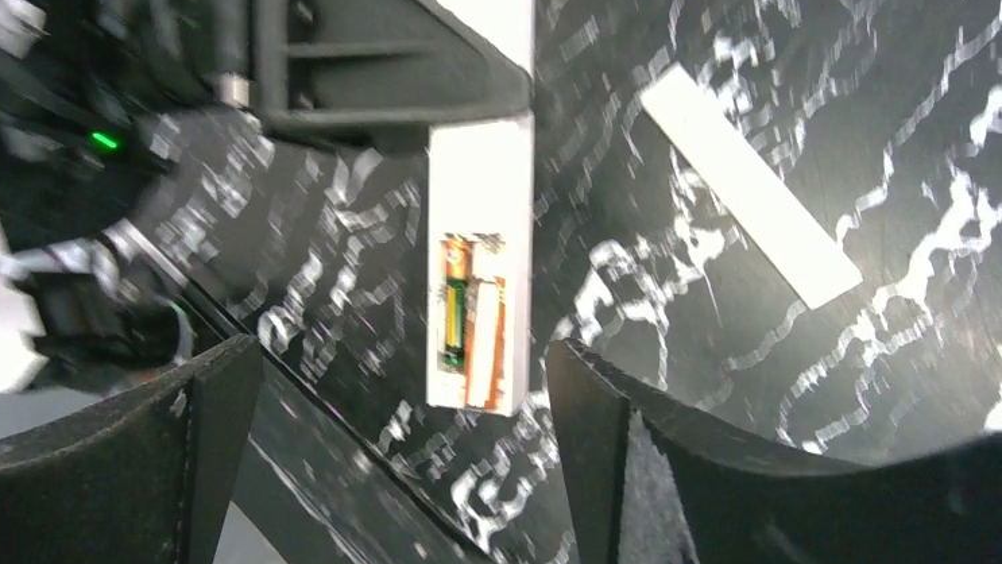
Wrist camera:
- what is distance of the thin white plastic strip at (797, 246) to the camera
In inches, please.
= 12.4
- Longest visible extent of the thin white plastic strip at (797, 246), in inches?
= 6.1
